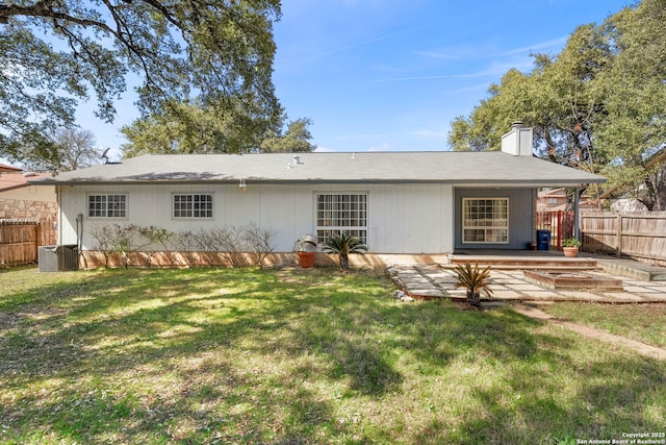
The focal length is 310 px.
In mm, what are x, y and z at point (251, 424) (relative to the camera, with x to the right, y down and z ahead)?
(-664, 1642, 2504)

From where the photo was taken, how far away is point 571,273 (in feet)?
25.1

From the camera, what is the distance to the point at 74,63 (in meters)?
9.91

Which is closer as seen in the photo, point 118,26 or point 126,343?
point 126,343

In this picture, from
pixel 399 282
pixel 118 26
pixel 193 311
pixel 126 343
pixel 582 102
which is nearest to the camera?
pixel 126 343

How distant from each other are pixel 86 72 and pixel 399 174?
35.0 ft

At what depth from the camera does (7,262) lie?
10.1m

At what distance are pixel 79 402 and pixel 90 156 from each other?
133 feet

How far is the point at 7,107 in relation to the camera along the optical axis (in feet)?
30.8

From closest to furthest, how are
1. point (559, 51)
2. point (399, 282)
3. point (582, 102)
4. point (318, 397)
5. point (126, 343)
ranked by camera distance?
1. point (318, 397)
2. point (126, 343)
3. point (399, 282)
4. point (582, 102)
5. point (559, 51)

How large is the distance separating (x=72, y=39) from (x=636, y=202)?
37205 millimetres

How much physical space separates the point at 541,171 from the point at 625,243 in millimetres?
3875

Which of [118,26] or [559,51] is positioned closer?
[118,26]

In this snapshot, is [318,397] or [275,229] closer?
[318,397]

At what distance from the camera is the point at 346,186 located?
30.9ft

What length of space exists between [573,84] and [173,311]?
881 inches

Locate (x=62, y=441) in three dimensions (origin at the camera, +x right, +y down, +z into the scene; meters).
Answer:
(-2.05, 1.66, 2.33)

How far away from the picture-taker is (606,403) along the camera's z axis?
271 centimetres

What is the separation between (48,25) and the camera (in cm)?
950

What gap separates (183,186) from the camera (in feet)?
31.9

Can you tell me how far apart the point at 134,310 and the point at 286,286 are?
2994 millimetres

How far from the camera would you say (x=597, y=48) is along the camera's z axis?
18.8 metres

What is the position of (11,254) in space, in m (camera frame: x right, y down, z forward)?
(-10.62, 1.07, 10.19)
